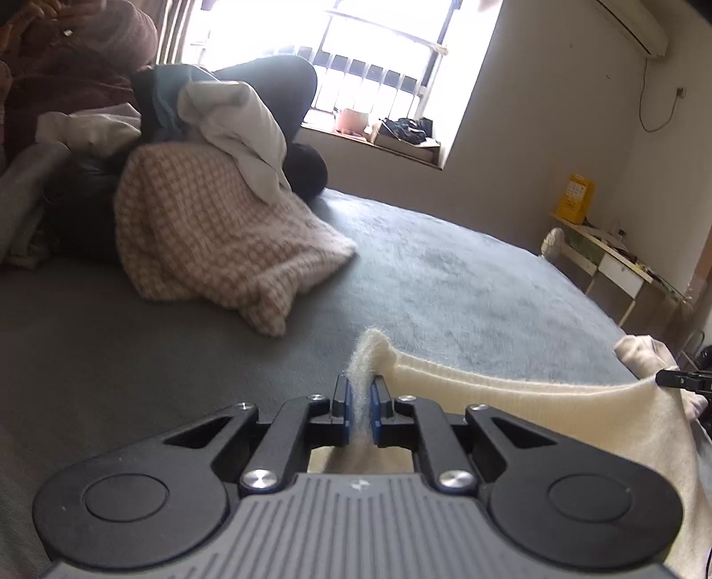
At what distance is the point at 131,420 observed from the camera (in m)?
0.177

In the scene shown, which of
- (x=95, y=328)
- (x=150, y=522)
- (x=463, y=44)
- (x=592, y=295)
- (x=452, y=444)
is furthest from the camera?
(x=463, y=44)

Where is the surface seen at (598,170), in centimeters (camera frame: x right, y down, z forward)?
(150.5, -83.5, 155.0)

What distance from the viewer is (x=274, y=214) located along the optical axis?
43.9cm

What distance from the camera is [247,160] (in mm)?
375

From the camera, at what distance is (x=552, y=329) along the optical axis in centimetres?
53.6

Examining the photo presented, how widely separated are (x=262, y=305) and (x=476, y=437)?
24.6 centimetres

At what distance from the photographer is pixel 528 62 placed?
1.275 meters

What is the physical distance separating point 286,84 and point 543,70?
1.633 meters

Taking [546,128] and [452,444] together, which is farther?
[546,128]

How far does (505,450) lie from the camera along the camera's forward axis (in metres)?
0.068

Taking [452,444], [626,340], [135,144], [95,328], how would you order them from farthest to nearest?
[626,340]
[135,144]
[95,328]
[452,444]

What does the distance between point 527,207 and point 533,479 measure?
1.948 metres

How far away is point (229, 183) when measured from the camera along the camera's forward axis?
35.5 cm

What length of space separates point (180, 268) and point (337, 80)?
7.383 ft

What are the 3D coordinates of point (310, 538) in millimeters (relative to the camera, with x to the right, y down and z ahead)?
(-8, 40, 46)

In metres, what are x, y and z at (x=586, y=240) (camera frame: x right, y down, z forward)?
(1.213, -0.339, 1.438)

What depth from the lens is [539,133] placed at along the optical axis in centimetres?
146.8

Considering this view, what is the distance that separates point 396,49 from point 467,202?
4.336ft

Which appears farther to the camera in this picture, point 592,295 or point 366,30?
point 366,30

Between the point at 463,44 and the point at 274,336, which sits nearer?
the point at 274,336

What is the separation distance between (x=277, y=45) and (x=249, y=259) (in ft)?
7.635

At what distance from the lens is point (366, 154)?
1.553 m
